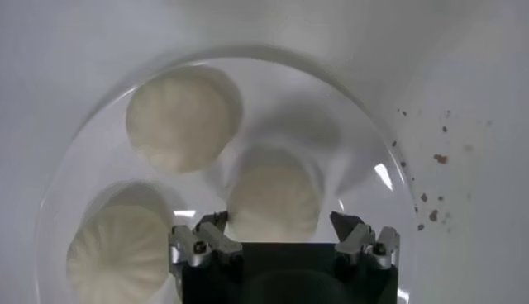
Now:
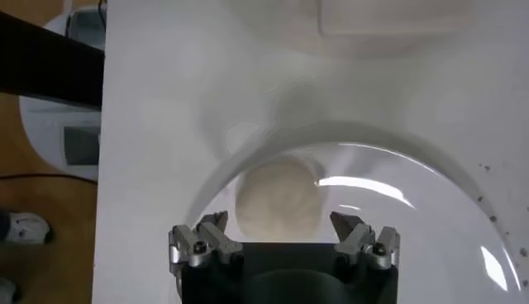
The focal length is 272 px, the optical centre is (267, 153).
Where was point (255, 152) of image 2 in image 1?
[164, 69]
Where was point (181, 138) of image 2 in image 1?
[73, 42]
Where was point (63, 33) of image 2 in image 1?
out of view
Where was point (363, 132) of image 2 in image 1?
[287, 61]
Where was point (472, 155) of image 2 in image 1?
[393, 100]
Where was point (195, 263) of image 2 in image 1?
on the gripper
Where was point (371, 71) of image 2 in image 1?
out of view
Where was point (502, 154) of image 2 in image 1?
[420, 102]
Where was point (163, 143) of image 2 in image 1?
[48, 45]
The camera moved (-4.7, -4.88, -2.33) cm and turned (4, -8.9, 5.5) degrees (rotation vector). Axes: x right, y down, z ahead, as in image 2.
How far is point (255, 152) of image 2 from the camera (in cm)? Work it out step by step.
Same point in image 1: (164, 69)
Lens distortion: small
Without the rotation = (164, 69) rotated by (-4, 8.9, -5.5) degrees = (205, 100)
Parallax in y = 100 - 152 = -52 px
Pixels from centre = 100 - 153 = -53 px
Depth = (focal length * move down - pixels from centre * move ahead) / parallax = (272 * (-4.88) - (-53) * (-2.33)) / (-52) = (-1327.36 - 123.49) / (-52) = -1450.85 / (-52) = 27.9 cm
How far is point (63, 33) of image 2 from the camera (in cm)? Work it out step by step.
Same point in image 1: out of view, so can't triangulate
Estimated depth ≈ 85.6 cm
